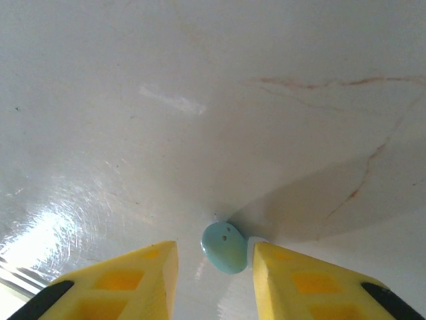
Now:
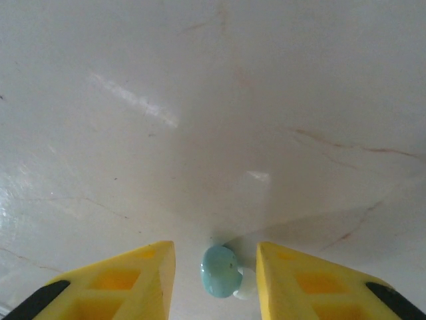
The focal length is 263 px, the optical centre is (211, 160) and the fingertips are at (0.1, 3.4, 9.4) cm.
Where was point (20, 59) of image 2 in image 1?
[19, 70]
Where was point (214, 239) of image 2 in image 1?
[218, 214]
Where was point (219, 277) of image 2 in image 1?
[222, 255]
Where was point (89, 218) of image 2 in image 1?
[108, 208]
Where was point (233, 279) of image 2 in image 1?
[237, 255]
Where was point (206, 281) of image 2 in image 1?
[211, 259]
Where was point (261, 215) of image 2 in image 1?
[256, 181]
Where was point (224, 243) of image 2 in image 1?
[227, 217]
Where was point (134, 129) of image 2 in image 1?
[117, 114]
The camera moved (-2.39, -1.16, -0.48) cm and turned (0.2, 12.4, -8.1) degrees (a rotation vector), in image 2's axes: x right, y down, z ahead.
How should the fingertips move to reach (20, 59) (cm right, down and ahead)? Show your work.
Match in image 1: (19, 70)
Lens distortion: small
With the camera's turn undone = (19, 70) rotated by (-0.2, -12.4, 8.1) degrees = (-66, 16)
Shift in x = -66 - 20 = -86 px
Pixels from centre = -66 - 211 = -277 px
Depth = (focal length * move right - pixels from centre * move ahead) / shift = (263 * (-2.39) - (-277) * (-0.48)) / (-86) = (-628.57 - 132.96) / (-86) = -761.53 / (-86) = 8.9 cm
Right of the camera = (x - centre x) * depth / focal length = (20 - 211) * 8.9 / 263 = -6.5 cm
Down from the camera = (y - centre y) * depth / focal length = (59 - 160) * 8.9 / 263 = -3.4 cm
Offset = (right, down, depth) - fingertips = (-6.5, -3.4, 8.9) - (0.1, 3.4, 9.4) = (-6.6, -6.8, -0.5) cm
Between the fingers? no
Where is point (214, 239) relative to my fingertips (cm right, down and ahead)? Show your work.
Match in image 1: (218, 214)
Lens distortion: small
With the camera's turn undone = (218, 214) rotated by (-0.2, -12.4, 8.1) degrees = (153, 212)
Shift in x = 153 - 214 = -61 px
Pixels from centre = 153 - 211 = -58 px
Depth = (focal length * move right - pixels from centre * move ahead) / shift = (263 * (-2.39) - (-58) * (-0.48)) / (-61) = (-628.57 - 27.84) / (-61) = -656.41 / (-61) = 10.8 cm
Right of the camera = (x - centre x) * depth / focal length = (214 - 211) * 10.8 / 263 = 0.1 cm
Down from the camera = (y - centre y) * depth / focal length = (239 - 160) * 10.8 / 263 = 3.2 cm
Offset = (right, down, depth) - fingertips = (0.1, 3.2, 10.8) - (0.1, 3.4, 9.4) = (0.0, -0.2, 1.4) cm
Between the fingers? maybe
